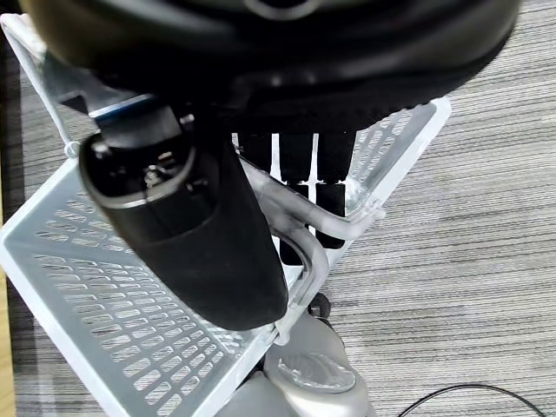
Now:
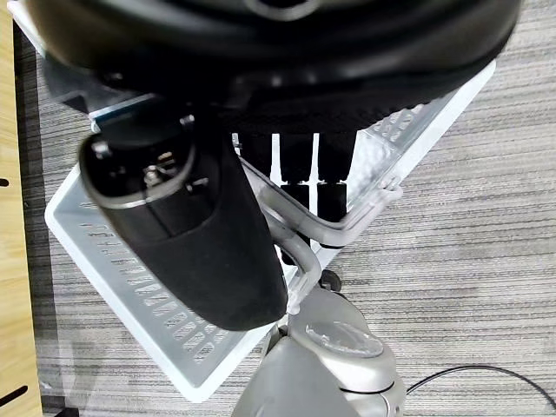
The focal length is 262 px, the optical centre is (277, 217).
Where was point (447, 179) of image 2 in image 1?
[428, 199]
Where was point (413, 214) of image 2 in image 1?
[397, 234]
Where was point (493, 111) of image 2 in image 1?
[467, 134]
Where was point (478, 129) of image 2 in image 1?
[455, 151]
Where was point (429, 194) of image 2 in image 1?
[411, 214]
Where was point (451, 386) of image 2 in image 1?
[444, 406]
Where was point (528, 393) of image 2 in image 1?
[520, 410]
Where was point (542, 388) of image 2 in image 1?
[533, 404]
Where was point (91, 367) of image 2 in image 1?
[74, 402]
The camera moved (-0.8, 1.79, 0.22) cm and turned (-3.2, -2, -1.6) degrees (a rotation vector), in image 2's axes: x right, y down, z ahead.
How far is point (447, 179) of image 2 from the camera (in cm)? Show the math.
Same point in image 1: (428, 199)
Lens distortion: small
With the camera's turn undone = (428, 199) rotated by (3.2, 2, 1.6) degrees = (442, 188)
Parallax in y = 188 - 179 = 9 px, too small to triangulate
Depth by eye ≈ 50.5 cm
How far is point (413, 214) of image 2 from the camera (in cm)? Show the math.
Same point in image 1: (397, 234)
Lens distortion: small
With the camera's turn undone = (397, 234) rotated by (3.2, 2, 1.6) degrees = (408, 223)
Parallax in y = 223 - 214 = 9 px, too small to triangulate
Depth by eye ≈ 51.7 cm
